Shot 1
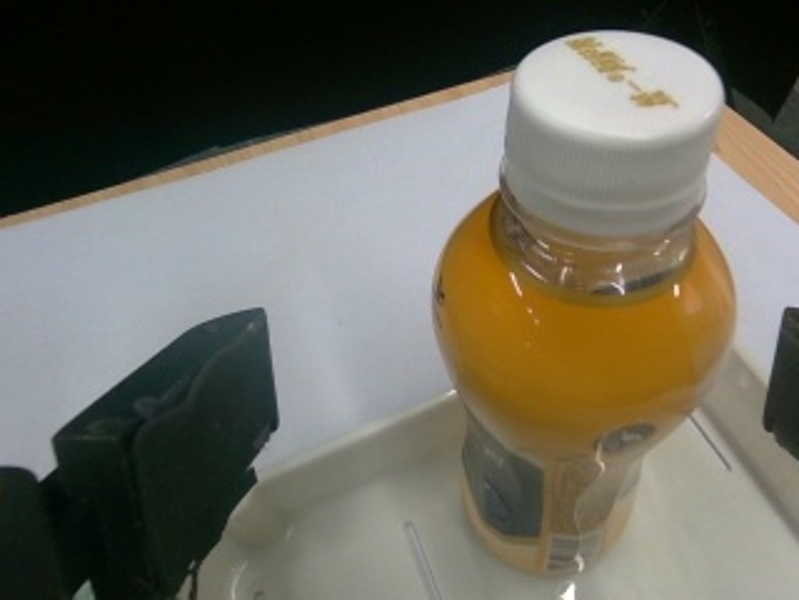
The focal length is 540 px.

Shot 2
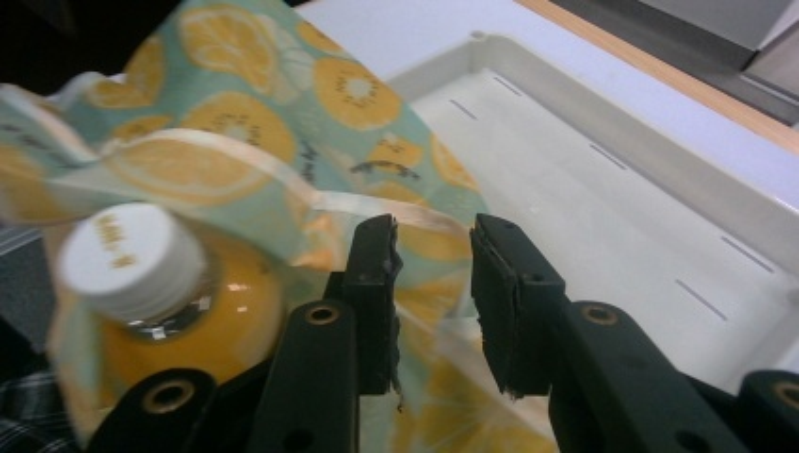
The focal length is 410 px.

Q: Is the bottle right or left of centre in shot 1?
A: Right
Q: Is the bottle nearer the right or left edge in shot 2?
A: Left
